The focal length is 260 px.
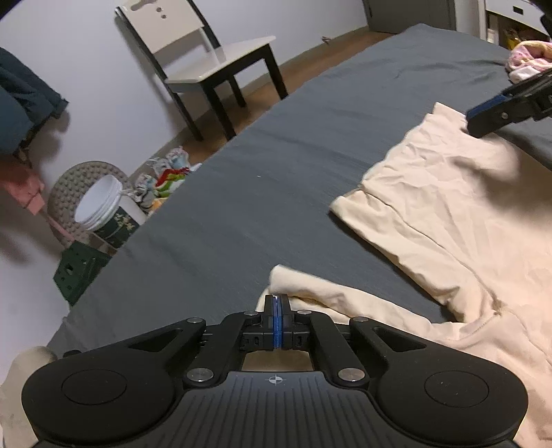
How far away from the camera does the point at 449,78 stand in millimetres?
259

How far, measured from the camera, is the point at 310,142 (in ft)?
0.815

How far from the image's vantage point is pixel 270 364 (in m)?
0.148

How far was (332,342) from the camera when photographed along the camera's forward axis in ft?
0.257

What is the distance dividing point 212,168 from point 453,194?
0.782 ft

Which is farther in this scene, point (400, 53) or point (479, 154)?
point (400, 53)

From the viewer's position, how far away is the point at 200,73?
787 mm

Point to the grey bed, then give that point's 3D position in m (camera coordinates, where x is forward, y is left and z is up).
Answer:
[276, 165], at (0.243, -0.001, 0.070)

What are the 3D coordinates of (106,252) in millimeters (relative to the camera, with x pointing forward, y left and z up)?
(947, 738, -60)

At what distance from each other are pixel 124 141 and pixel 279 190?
1.267 m

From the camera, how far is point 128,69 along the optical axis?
0.900 metres

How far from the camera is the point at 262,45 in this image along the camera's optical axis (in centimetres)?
83.1

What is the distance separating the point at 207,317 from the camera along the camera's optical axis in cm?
18.1

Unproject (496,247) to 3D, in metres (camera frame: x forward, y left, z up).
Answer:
(0.133, -0.156, -0.007)

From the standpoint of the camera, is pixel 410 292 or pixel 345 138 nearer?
pixel 410 292

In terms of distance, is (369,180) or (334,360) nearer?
(334,360)

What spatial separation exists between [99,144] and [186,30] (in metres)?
0.718

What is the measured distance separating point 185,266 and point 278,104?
0.240 meters
